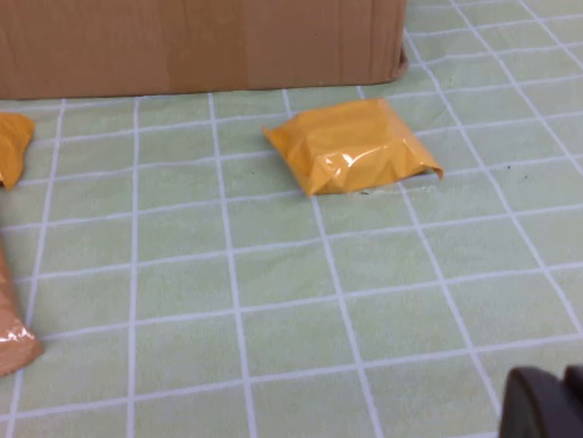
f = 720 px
Query: Pixel x=242, y=334 — depth? A rough figure will do.
Result: around 32 centimeters
Query: Pixel x=314, y=159 — depth? A rough figure will do.
Result: around 37 centimeters
Query: Pixel x=53, y=394 — depth? A rough figure will do.
Result: around 30 centimeters
Query: Pixel x=463, y=207 — depth? A rough figure will do.
Result: around 38 centimeters
Query: Pixel x=0, y=161 — depth? A rough figure will do.
Result: around 39 centimeters
Query: Pixel x=123, y=207 — depth? A rough figure will do.
Result: around 39 centimeters
